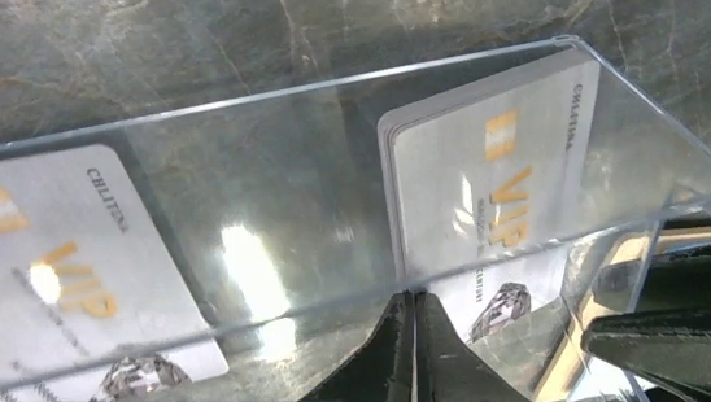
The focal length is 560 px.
Q: What distance separates point x=162, y=165 from the camera, in inches? Number only.
A: 5.3
Q: depth of point x=444, y=193
I need it in inches. Number only.
A: 5.9
Q: Point x=500, y=348 is how far from the camera, in inches? Number only.
A: 8.4
Q: please estimate depth for point x=632, y=183
I need it in inches. Number only.
A: 6.5
Q: Can you estimate how far point x=632, y=183 is from point x=444, y=193, in inches? Number only.
A: 2.5
Q: Estimate depth: point x=651, y=138. I need it in inches. Number only.
A: 6.2
Q: Need the farther of point x=676, y=248 and point x=271, y=121 from the camera.
A: point x=676, y=248
Q: What is the true 3D distance from point x=676, y=248 to point x=651, y=138, in inches? Number only.
A: 2.0
